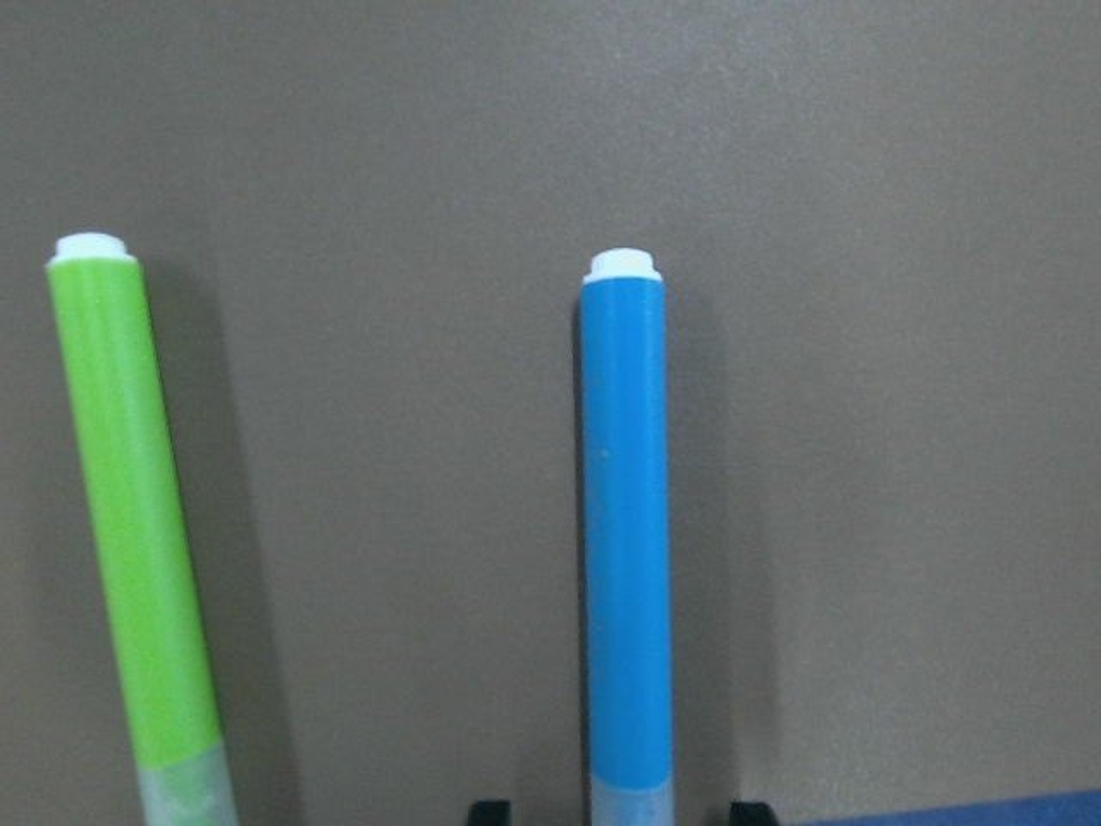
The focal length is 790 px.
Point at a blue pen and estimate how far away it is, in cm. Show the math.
Position in the image: (621, 291)
Edges: (584, 538), (665, 537)
Size in the image = sqrt((665 - 584)^2 + (538 - 537)^2) = 81 px
Real size ≈ 1.4 cm
Distance = focal length * real size / size in the image = 790 * 1.4 / 81 = 13.7 cm
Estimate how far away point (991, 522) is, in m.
0.154
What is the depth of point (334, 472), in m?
0.153
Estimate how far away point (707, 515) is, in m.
0.153
